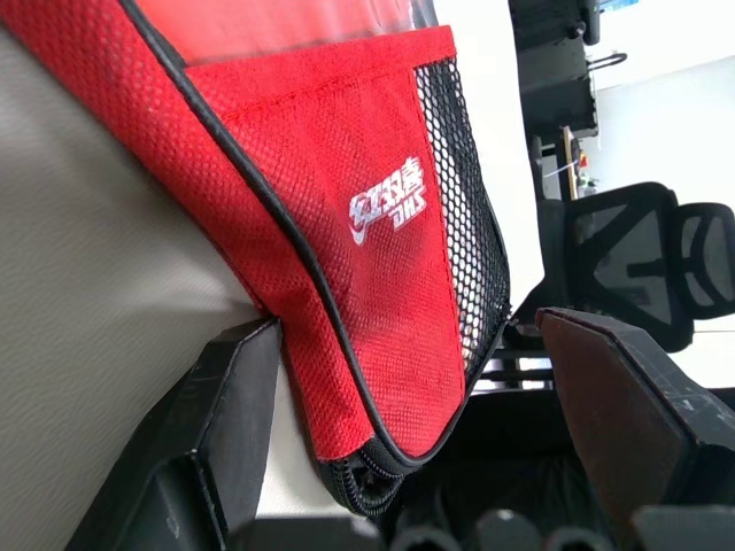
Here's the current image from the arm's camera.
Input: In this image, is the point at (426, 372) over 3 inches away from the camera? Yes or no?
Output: Yes
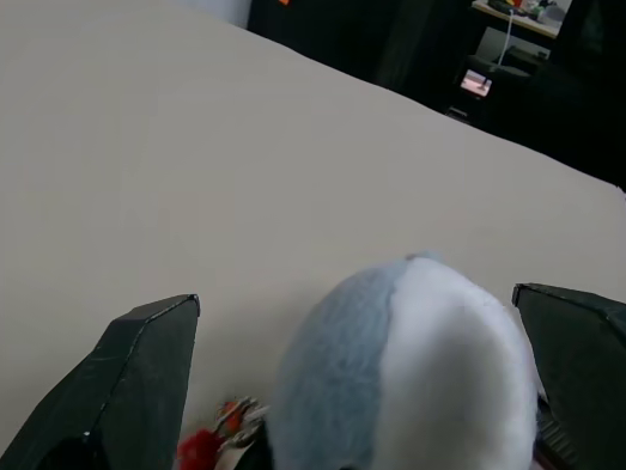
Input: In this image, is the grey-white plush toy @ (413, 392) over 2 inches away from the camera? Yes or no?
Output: Yes
